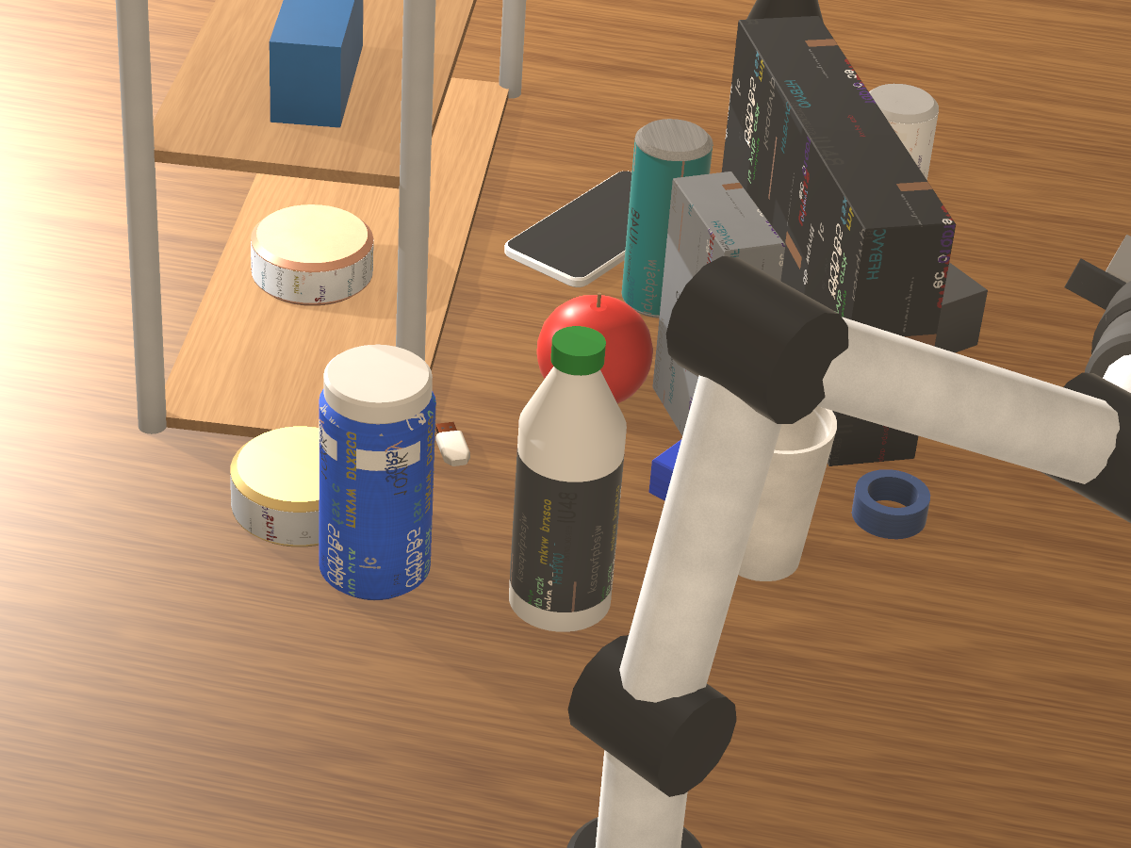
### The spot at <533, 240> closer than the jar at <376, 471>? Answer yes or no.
no

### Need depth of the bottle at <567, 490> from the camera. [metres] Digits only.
1.40

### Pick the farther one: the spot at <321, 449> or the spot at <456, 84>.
spot at <456, 84>

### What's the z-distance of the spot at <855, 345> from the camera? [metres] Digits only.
1.12

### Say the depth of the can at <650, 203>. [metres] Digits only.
1.68

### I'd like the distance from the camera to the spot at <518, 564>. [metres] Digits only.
1.45

